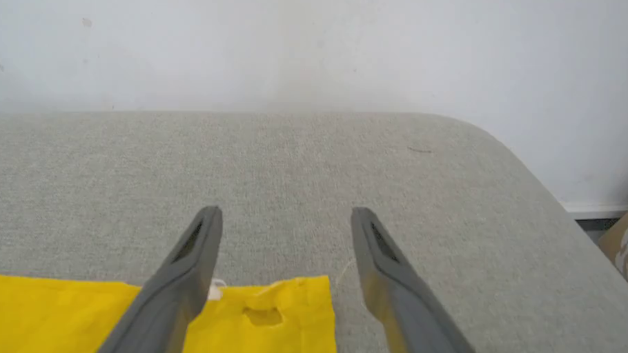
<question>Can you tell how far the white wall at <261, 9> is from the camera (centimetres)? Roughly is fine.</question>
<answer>38 centimetres</answer>
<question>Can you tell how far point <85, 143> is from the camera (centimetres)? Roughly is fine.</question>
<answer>26 centimetres</answer>
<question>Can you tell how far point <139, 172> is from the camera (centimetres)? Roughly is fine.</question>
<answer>24 centimetres</answer>
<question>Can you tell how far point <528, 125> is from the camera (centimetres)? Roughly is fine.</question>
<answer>55 centimetres</answer>
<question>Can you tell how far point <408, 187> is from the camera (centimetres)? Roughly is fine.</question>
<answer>27 centimetres</answer>
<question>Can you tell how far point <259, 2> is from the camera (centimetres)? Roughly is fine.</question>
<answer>38 centimetres</answer>
